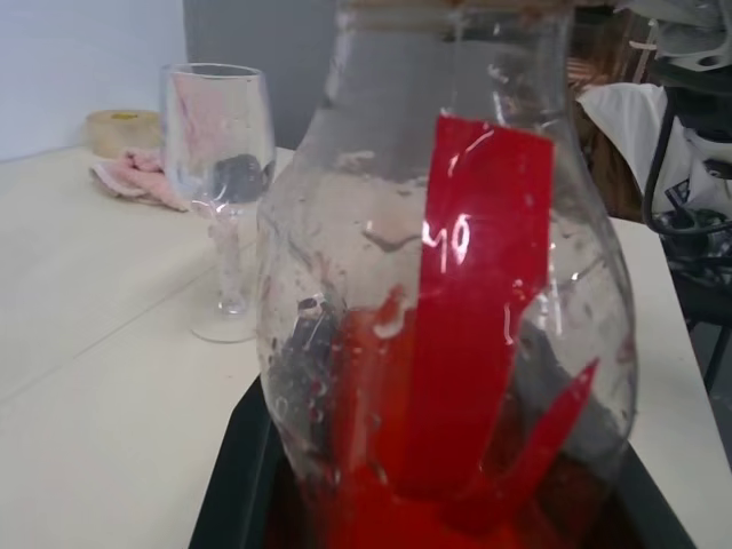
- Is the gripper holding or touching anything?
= Hard to tell; a clear container is right up close
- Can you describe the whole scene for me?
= A clear, rounded plastic or glass container with red pieces on or in it fills the middle of the view, above a pale tabletop. Behind it on the left are an empty stemmed glass, a pink cloth and a roll of tape. On the right, past the table edge, there is a cluttered area with cables and some grey equipment.
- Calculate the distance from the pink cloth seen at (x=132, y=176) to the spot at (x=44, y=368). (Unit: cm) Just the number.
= 30.0
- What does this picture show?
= It shows a close-up of a clear container with bright red strips, with a pale table and a few items behind it.
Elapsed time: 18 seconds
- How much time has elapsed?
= 18 seconds
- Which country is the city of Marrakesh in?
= Morocco
